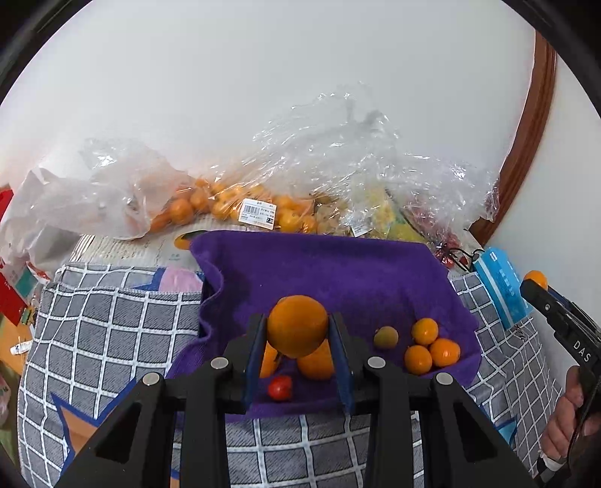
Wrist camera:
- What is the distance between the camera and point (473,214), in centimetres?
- The depth is 41.3 centimetres.
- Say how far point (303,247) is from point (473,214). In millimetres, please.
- Estimated: 427 millimetres.
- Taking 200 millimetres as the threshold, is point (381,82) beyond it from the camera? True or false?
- true
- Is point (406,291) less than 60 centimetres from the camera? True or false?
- true
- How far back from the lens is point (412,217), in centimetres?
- 35.5 centimetres or so.
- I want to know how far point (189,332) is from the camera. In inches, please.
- Its depth is about 8.3 inches.
